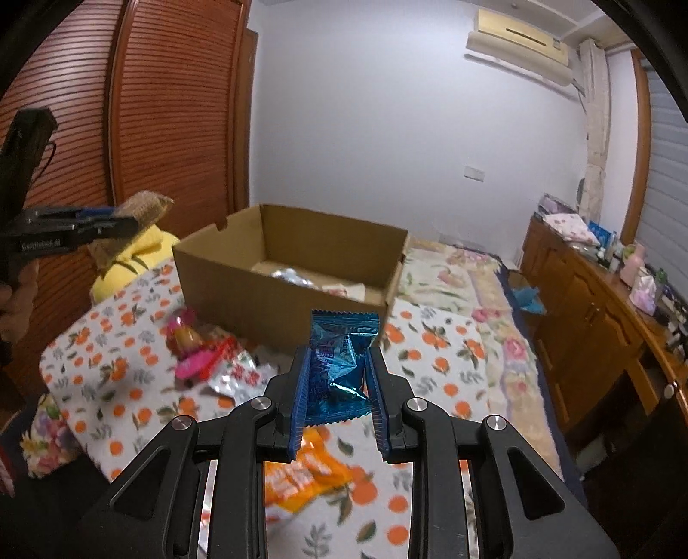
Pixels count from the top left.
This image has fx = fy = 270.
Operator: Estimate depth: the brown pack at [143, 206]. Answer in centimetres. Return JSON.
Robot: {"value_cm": 18.1}
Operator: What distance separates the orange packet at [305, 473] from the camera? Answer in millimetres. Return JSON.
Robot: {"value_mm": 199}
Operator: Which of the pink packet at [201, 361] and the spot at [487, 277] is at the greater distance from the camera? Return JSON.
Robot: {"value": "spot at [487, 277]"}
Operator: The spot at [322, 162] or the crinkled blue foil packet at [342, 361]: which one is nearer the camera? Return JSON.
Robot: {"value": "crinkled blue foil packet at [342, 361]"}
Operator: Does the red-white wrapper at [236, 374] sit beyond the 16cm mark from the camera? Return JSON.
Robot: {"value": true}
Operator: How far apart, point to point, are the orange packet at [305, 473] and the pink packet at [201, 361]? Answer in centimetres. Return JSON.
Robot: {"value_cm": 17.6}
